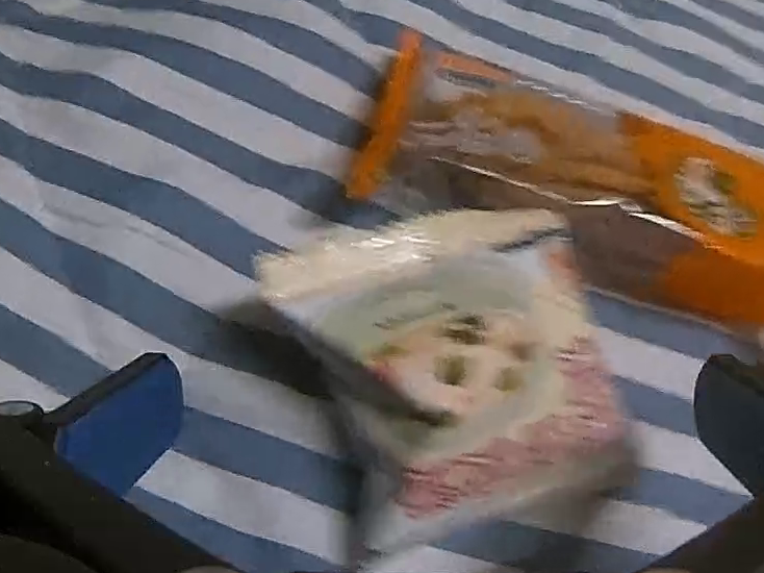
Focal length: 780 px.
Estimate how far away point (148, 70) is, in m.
0.197
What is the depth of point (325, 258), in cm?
15.1
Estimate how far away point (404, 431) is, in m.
0.137
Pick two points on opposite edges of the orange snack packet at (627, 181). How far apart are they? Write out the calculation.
Real span: about 4.7 cm
Edges: (591, 282), (650, 119)
Span in the image = sqrt((650 - 591)^2 + (282 - 119)^2) = 173 px
